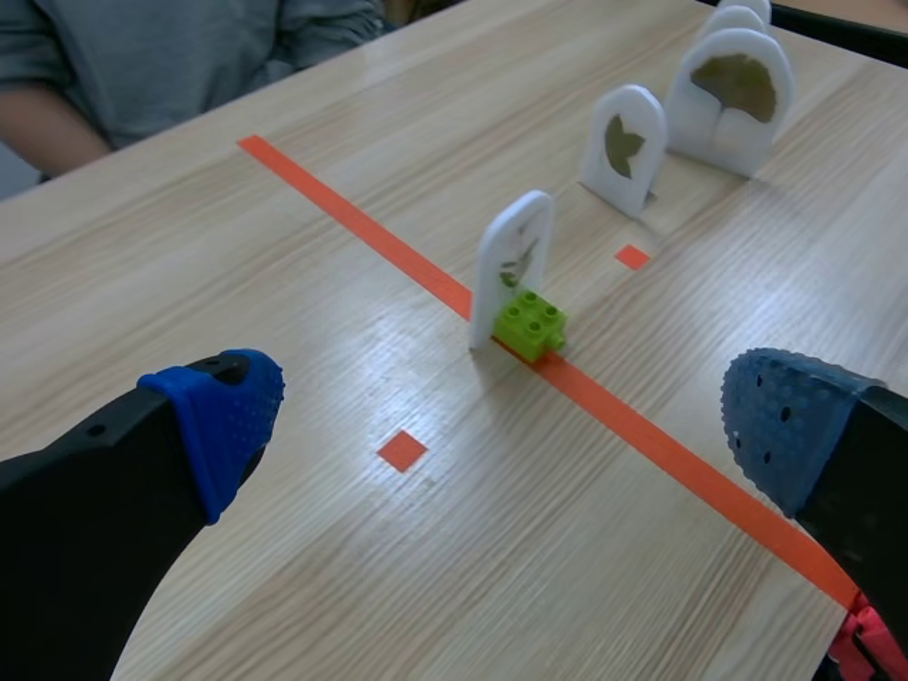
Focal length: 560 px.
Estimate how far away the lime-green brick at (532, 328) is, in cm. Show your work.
True size: about 4.2 cm
Edges: (503, 306), (559, 348)
Size in pixels = sqrt((559 - 503)^2 + (348 - 306)^2) = 70 px
Depth = focal length * true size / size in pixels = 560 * 4.2 / 70 = 33.6 cm
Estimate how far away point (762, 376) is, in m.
0.099
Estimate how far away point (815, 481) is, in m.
0.087
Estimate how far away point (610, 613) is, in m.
0.255
